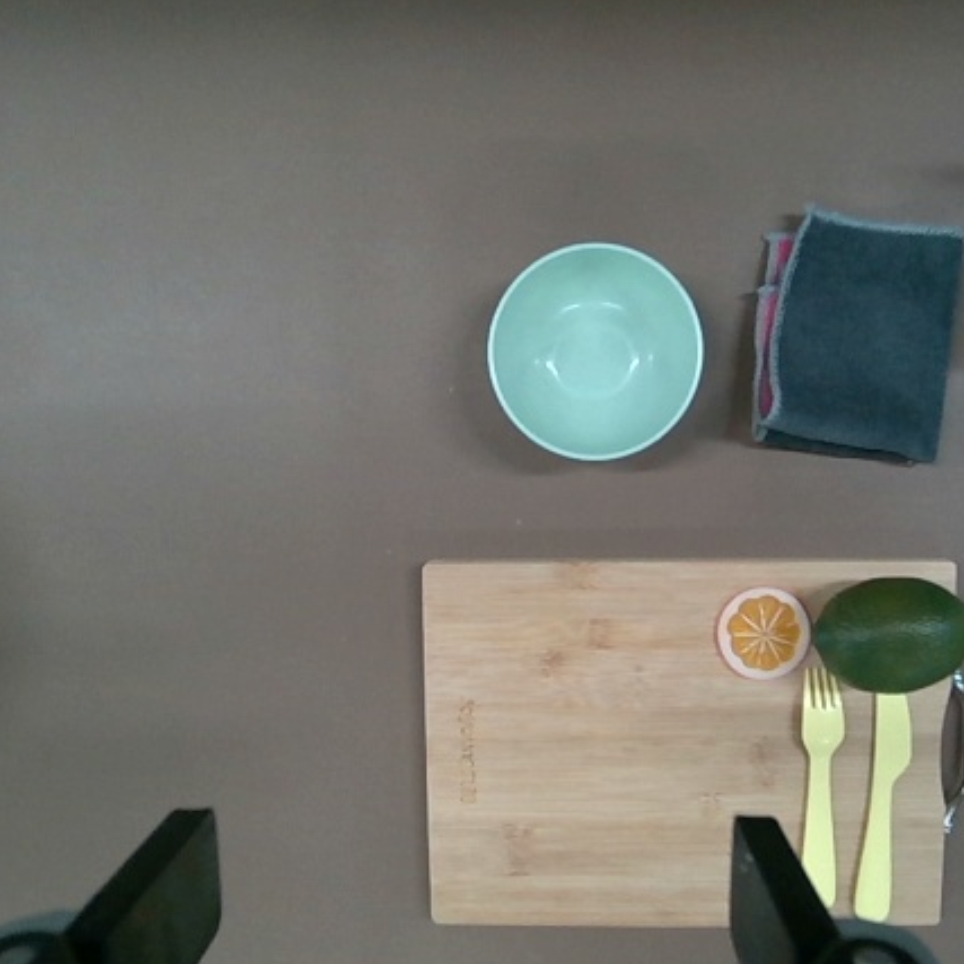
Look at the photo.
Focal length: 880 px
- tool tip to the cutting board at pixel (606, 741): 16 inches
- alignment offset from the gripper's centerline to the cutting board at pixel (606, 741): right: 2 inches and down: 5 inches
